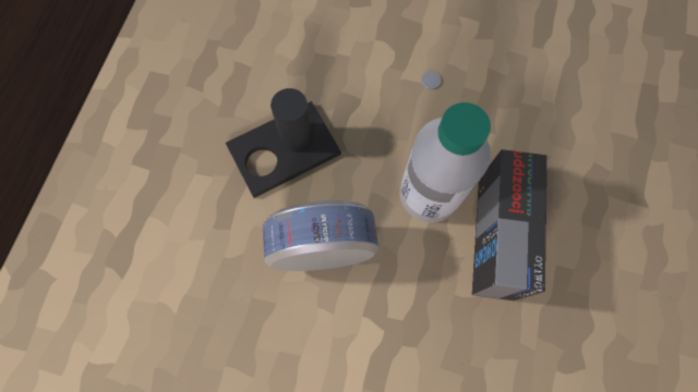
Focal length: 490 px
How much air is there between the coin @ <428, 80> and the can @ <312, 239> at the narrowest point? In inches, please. 5.8 inches
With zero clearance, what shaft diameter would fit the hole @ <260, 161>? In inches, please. 1.1 inches
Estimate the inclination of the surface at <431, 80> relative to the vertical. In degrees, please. 90 degrees
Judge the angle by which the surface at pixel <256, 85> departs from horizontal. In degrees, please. 0 degrees
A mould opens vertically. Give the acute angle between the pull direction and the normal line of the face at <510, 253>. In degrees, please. 0 degrees
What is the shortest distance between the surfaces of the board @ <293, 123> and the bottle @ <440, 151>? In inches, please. 2.3 inches
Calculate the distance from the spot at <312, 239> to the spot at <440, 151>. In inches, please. 4.0 inches
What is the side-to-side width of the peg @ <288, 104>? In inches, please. 1.1 inches
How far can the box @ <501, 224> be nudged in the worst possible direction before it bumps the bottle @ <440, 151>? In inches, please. 0.6 inches
